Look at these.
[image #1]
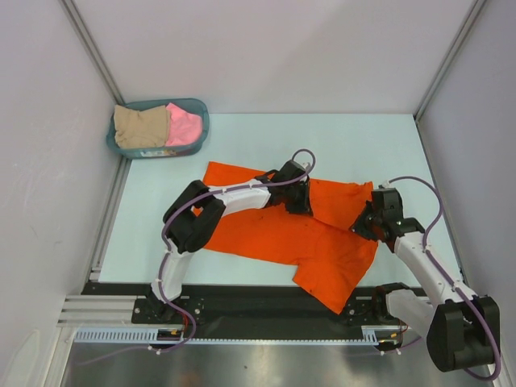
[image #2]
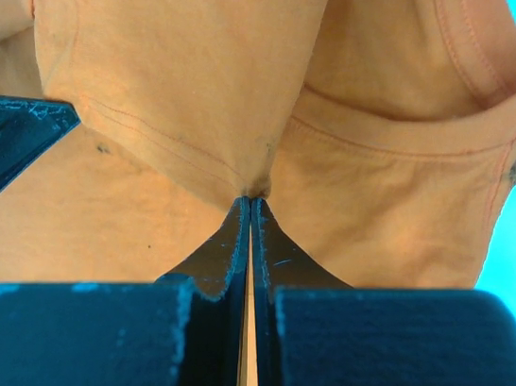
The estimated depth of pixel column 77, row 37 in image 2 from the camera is 23 centimetres.
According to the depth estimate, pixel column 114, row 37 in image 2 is 22 centimetres from the camera.
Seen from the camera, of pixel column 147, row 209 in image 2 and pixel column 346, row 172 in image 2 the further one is pixel column 147, row 209 in image 2.
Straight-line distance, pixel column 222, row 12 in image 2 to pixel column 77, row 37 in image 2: 10 centimetres.
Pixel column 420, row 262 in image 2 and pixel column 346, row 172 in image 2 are 6 centimetres apart.
